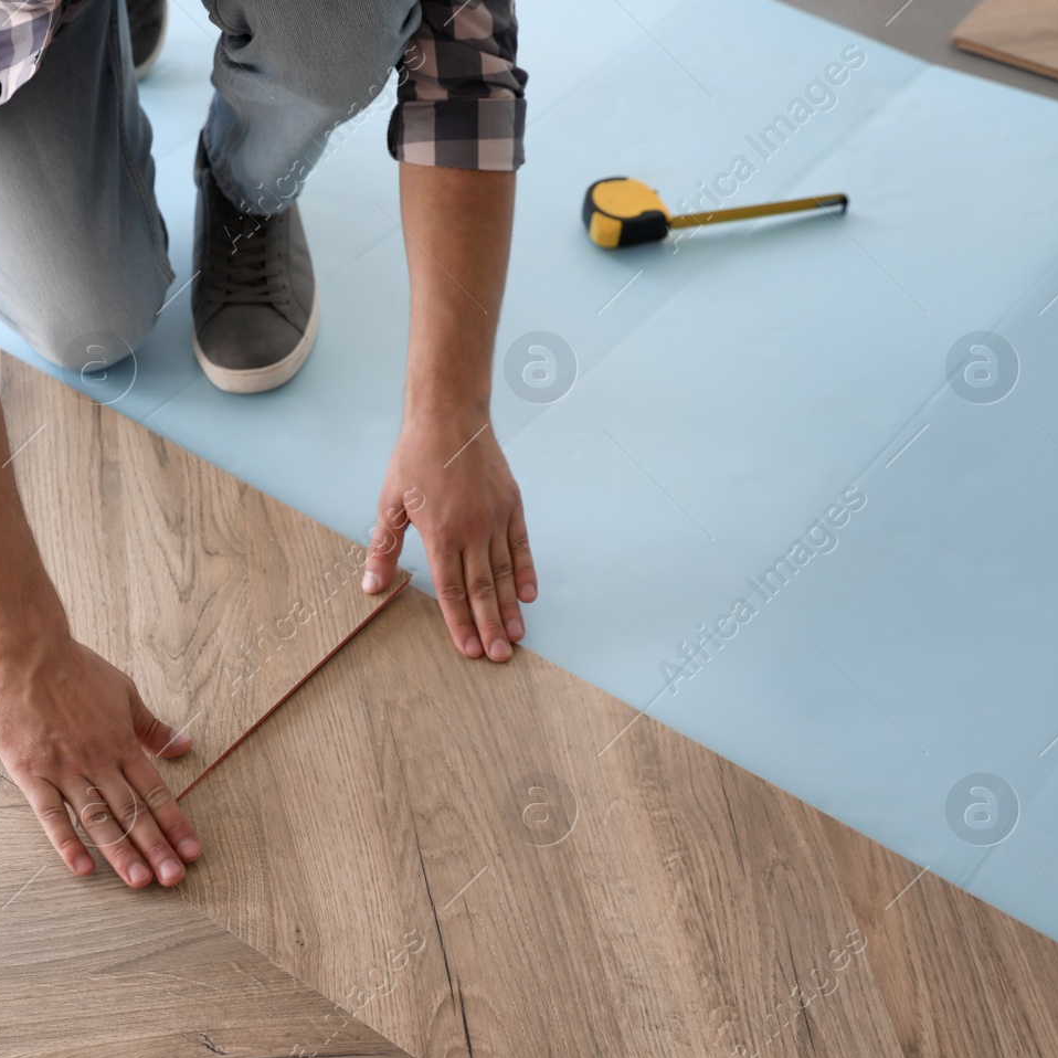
<question>From this photo, how wide is the gray sneaker at pixel (249,292) in cm? Answer in JSON.</question>
<answer>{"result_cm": 9.2}</answer>
<question>Estimate the actual length of the yellow tape measure at pixel (655,220). Use cm. Answer in JSON.</question>
<answer>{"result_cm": 20.8}</answer>
